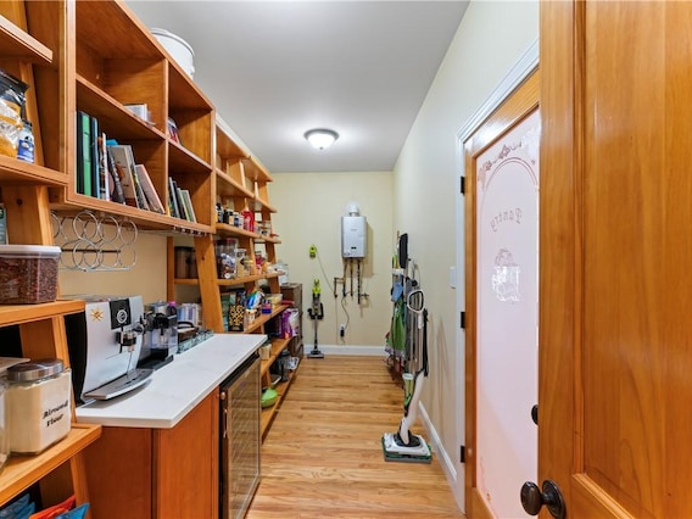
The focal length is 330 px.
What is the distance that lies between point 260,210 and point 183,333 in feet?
6.50

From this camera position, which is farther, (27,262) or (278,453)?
(278,453)

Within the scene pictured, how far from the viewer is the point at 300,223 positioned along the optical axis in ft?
15.7

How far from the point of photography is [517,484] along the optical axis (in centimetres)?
132

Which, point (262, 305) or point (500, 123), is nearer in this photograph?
point (500, 123)

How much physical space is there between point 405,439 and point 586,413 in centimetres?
208

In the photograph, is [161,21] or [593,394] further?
[161,21]

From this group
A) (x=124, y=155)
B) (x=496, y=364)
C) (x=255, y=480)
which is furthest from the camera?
(x=255, y=480)

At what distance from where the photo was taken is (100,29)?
126 centimetres

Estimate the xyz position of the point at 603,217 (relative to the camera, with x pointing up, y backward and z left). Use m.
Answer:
(0.07, -0.55, -0.42)

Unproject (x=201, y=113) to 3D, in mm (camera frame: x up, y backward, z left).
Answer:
(889, -1944, 886)

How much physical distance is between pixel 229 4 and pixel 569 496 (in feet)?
7.36

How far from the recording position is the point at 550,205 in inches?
27.4

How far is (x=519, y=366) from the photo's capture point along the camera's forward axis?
1.30m

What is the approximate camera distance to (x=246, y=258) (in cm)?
264

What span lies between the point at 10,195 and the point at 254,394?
1464 mm

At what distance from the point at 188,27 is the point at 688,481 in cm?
245

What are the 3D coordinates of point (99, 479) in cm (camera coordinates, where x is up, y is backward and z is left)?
(-69, -98, 78)

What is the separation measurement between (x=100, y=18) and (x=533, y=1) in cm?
159

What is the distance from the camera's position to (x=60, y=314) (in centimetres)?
84

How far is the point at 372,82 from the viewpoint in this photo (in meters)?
2.40

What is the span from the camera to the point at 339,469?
7.07ft

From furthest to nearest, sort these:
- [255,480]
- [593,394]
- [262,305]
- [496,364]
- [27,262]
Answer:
[262,305] → [255,480] → [496,364] → [27,262] → [593,394]
